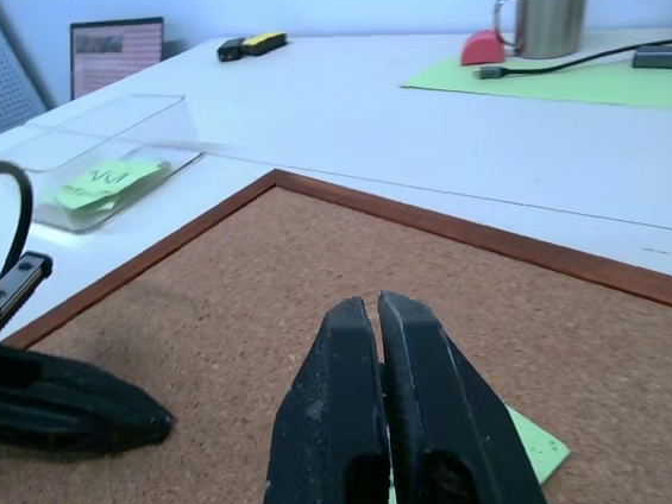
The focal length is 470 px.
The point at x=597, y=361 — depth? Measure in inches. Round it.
roughly 7 in

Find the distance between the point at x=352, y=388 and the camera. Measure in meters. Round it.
roughly 0.07 m

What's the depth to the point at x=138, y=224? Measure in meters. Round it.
roughly 0.36 m

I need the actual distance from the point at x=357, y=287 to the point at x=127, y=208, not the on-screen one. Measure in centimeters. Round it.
roughly 24 cm

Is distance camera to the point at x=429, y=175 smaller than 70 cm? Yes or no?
yes

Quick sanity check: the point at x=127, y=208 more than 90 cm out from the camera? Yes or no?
no

